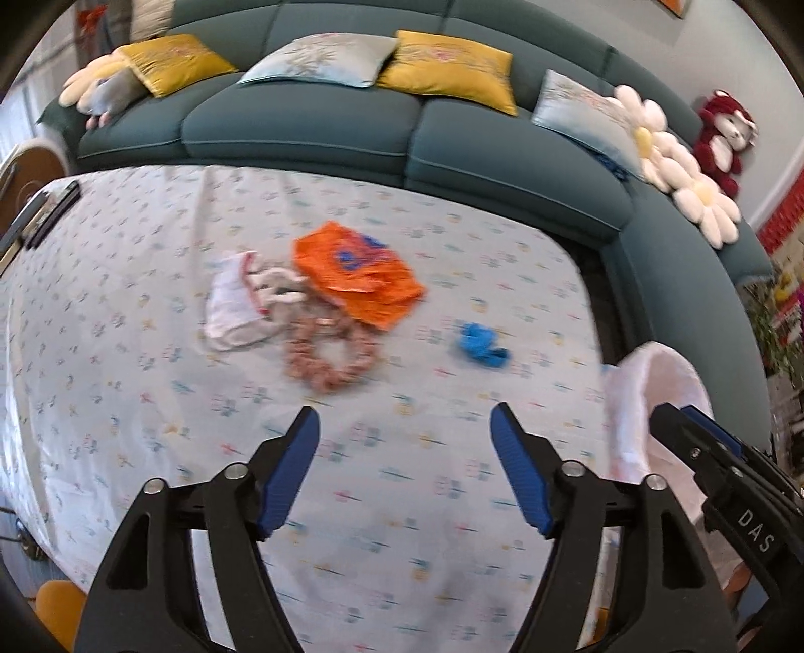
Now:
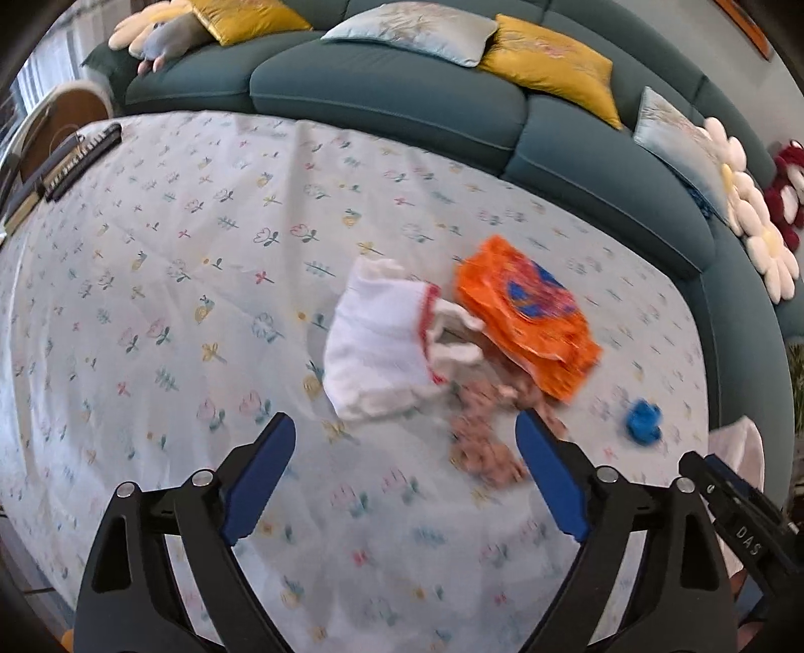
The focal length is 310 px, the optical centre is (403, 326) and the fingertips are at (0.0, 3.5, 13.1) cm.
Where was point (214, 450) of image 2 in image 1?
[147, 382]
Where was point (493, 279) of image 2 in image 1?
[322, 250]
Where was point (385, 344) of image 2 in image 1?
[233, 295]
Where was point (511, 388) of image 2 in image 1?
[328, 319]
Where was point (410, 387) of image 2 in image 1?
[253, 323]
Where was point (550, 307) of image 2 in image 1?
[369, 261]
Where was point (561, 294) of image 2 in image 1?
[381, 252]
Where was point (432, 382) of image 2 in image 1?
[262, 316]
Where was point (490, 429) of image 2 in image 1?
[312, 349]
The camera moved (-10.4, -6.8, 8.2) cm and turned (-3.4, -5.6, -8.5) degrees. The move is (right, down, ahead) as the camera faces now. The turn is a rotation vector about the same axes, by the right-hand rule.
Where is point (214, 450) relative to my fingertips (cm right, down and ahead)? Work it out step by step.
In image 1: (147, 382)
Lens distortion: too large to triangulate
Estimated depth ≈ 14.8 cm
Right of the camera ≈ -11.1 cm
Down from the camera ≈ 7.3 cm
From the fingertips = (right, down, depth) - fingertips = (-11.1, 7.3, 14.8) - (0.0, 3.5, 13.1) = (-11.1, 3.8, 1.7) cm
Between the fingers? no
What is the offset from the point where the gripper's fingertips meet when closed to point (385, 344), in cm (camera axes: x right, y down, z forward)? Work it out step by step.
In image 1: (233, 295)
Lens distortion: too large to triangulate
Estimated depth ≈ 16.0 cm
Right of the camera = (x - centre x) * depth / focal length = (385 - 403) * 16.0 / 310 = -0.9 cm
Down from the camera = (y - centre y) * depth / focal length = (344 - 326) * 16.0 / 310 = 0.9 cm
From the fingertips = (right, down, depth) - fingertips = (-0.9, 0.9, 16.0) - (0.0, 3.5, 13.1) = (-0.9, -2.6, 2.9) cm
Between the fingers? no
